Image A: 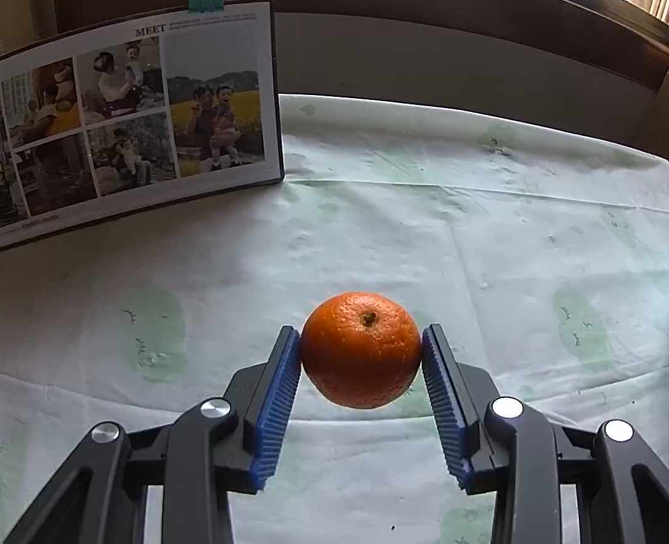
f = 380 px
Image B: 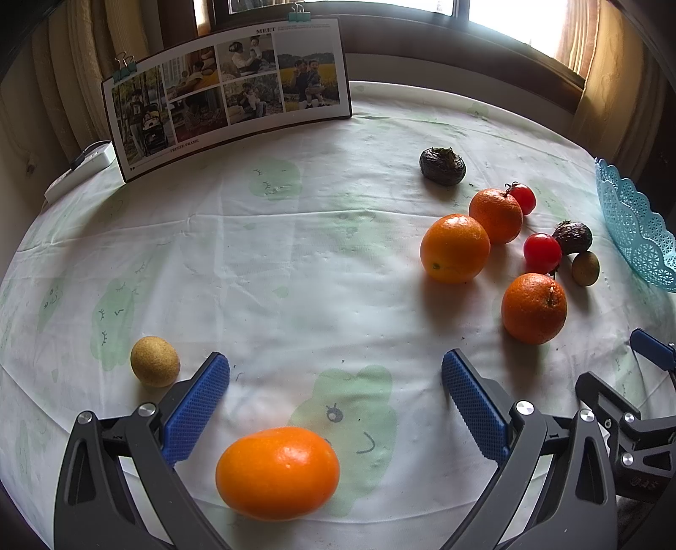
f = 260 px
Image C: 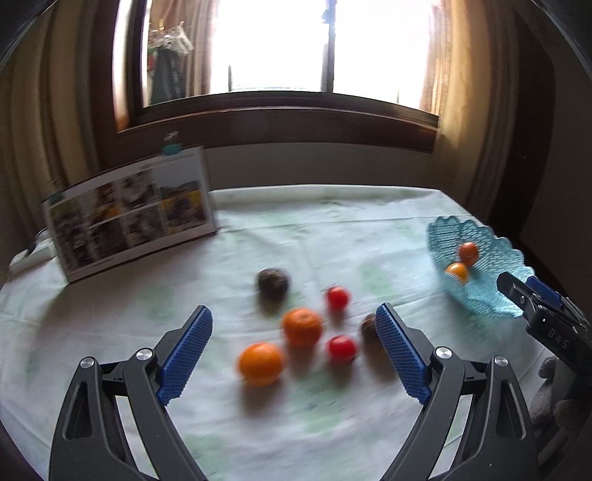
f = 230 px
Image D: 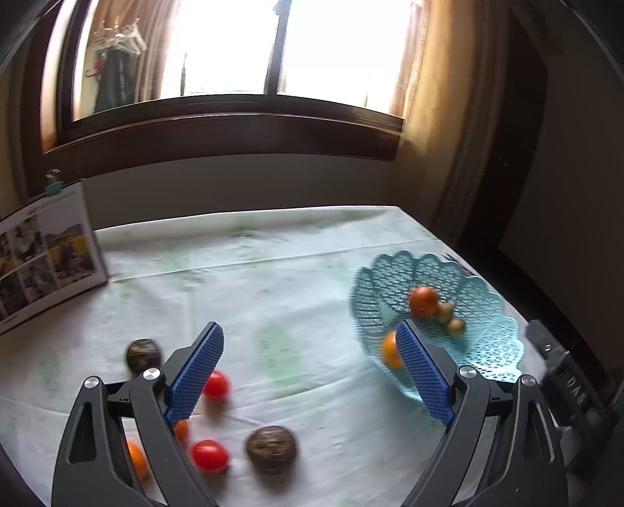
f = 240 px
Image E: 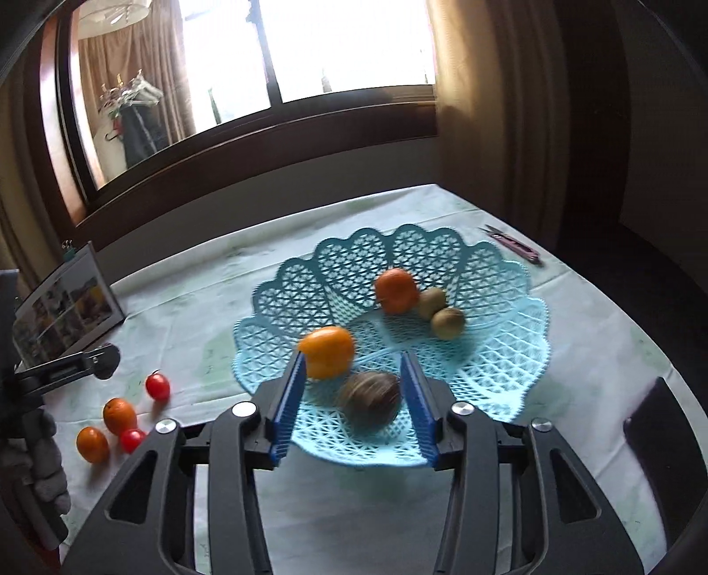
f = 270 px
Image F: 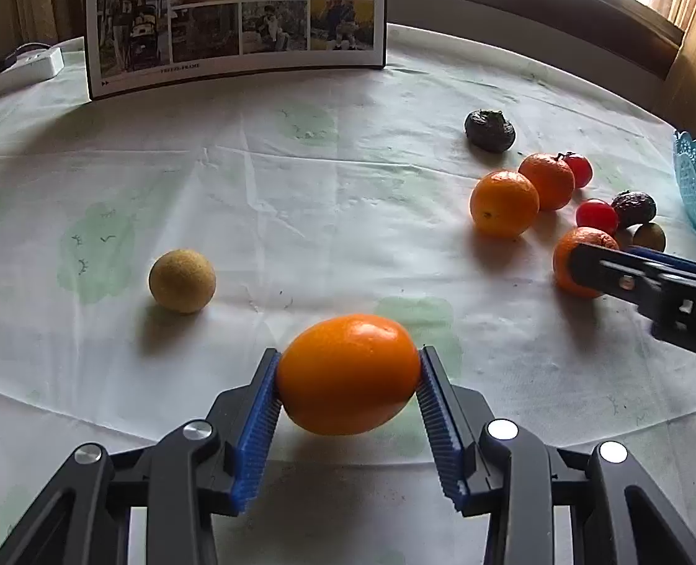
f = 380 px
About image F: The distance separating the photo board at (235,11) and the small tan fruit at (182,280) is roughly 11.0 inches.
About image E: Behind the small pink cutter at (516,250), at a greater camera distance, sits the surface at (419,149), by 16.9 inches.
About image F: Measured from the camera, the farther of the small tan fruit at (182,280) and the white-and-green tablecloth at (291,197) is the white-and-green tablecloth.
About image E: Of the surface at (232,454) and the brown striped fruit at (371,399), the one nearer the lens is the surface at (232,454).
